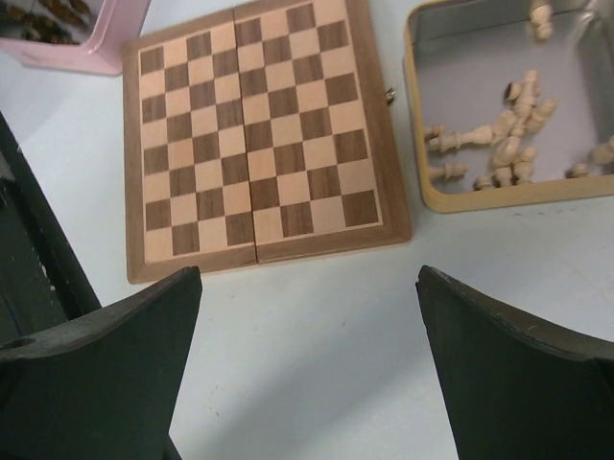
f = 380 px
(1) How far in front of the tool tip does the pink tin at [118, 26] sit along the gripper's axis, ignoring sideways offset? Tell me briefly.
Solution: 37.6 cm from the fingertips.
(2) How far in the gripper's pointing direction does the pale pawn at [451, 172] lie beyond the fingertips? Tell me briefly.
Solution: 17.1 cm along the approach axis.
(3) The pale pawn at [451, 172] sideways from the fingers: how far? Tell me briefly.
Solution: About 12.6 cm to the right.
(4) What about the board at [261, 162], within 13 cm of the jaw tips? Reply YES or NO.
Solution: NO
(5) can u tell if the pink tin is left or right of gripper
Tell me briefly.
Solution: My answer: left.
